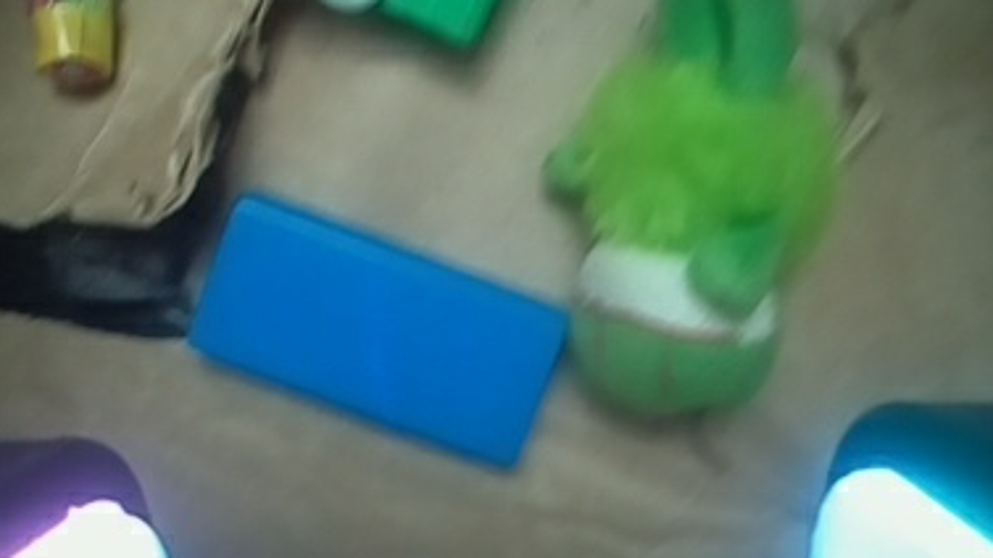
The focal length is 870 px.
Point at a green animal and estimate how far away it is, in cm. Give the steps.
Location: (696, 161)
Edge pixels: (566, 137), (818, 230)
Span in the image = sqrt((818 - 566)**2 + (230 - 137)**2) = 269 px
Physical span ~ 4.5 cm
Depth = focal length * physical span / span in the image = 870 * 4.5 / 269 = 14.6 cm
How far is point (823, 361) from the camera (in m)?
0.16
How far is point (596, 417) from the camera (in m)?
0.17
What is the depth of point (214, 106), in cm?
15.0
